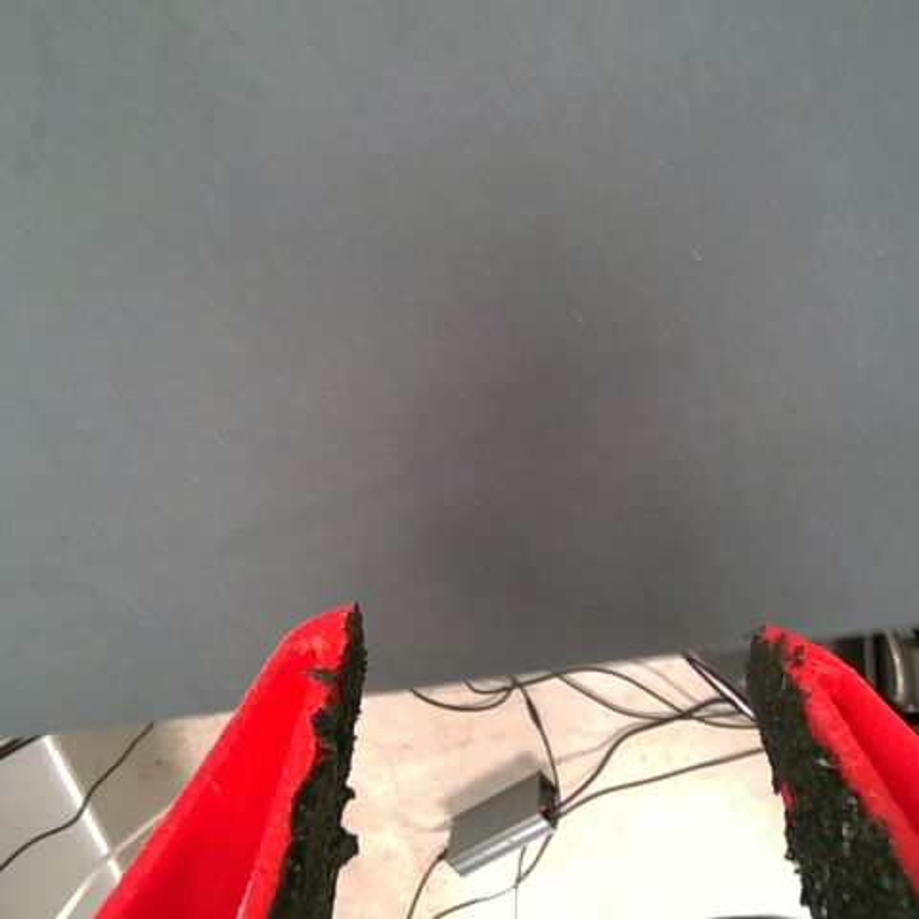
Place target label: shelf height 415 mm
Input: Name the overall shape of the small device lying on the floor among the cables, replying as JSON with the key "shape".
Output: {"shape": "rectangular box"}
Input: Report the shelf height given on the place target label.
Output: 415 mm
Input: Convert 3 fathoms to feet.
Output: 3 fathoms is equal to 18 feet.
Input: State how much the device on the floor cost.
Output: Can't tell from the photo.
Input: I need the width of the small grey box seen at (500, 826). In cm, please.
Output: About 11 cm.
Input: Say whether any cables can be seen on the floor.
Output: Yes, several dark cables are lying on the floor.
